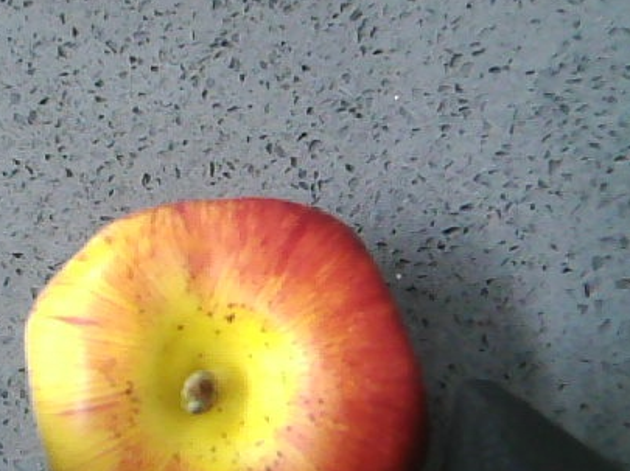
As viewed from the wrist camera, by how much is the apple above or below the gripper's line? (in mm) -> up: 7
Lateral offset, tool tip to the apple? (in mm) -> right: 2
